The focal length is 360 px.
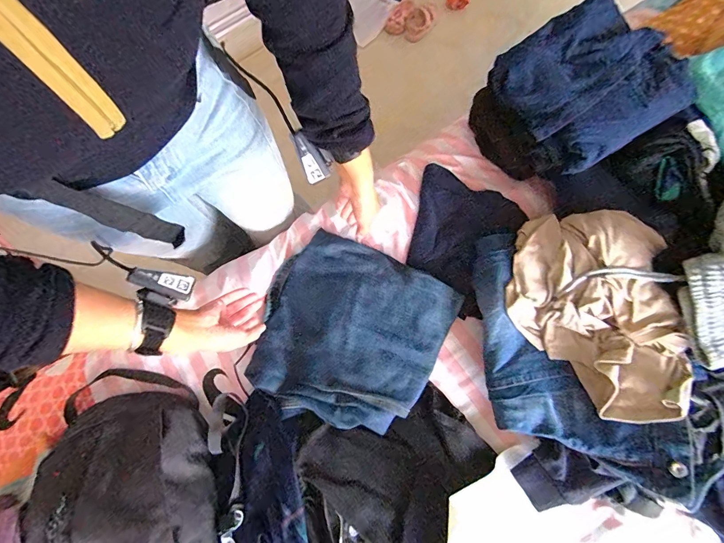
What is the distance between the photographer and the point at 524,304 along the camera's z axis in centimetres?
55.3

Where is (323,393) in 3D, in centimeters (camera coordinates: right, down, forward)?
(-6.0, 19.1, 55.6)

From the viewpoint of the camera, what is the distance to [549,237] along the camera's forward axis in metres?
0.548

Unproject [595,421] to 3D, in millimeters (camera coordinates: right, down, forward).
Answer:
(348, 223, 531)

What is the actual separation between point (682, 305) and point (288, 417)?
1.922 ft

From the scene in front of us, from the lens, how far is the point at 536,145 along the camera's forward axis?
55.2 cm

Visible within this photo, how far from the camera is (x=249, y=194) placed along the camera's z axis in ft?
2.055

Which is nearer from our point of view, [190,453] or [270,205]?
[190,453]

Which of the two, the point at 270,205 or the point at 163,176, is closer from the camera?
the point at 163,176

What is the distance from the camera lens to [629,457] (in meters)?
0.501

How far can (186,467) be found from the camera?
20.42 inches

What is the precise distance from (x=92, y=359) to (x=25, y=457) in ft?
0.564

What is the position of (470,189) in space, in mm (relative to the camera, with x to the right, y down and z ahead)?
(201, -153, 659)

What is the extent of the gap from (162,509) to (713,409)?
0.773m

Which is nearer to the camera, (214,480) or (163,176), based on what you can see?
(163,176)

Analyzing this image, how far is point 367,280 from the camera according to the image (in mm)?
609

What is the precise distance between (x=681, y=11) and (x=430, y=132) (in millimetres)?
699

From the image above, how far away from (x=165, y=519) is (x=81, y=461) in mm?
146

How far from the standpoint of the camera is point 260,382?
57.5cm

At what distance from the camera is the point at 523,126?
0.553 meters

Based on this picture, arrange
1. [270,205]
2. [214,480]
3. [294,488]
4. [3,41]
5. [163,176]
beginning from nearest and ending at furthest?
1. [3,41]
2. [163,176]
3. [294,488]
4. [214,480]
5. [270,205]

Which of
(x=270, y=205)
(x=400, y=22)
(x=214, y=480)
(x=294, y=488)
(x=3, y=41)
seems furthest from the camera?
(x=400, y=22)

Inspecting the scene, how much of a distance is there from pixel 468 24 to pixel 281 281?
58.74 inches
